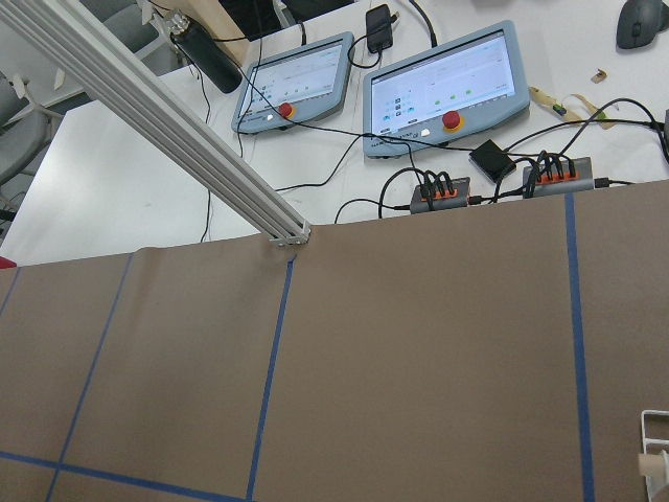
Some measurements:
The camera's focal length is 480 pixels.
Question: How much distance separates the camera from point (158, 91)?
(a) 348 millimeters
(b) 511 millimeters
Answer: b

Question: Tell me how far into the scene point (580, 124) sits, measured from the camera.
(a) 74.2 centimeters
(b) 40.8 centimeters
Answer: a

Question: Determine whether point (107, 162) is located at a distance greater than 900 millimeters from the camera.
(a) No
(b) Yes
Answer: b

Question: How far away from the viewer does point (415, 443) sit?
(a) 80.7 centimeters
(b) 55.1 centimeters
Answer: b

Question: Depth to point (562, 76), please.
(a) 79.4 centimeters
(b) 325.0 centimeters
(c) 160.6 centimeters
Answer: a

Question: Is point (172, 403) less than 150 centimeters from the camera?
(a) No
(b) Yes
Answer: b

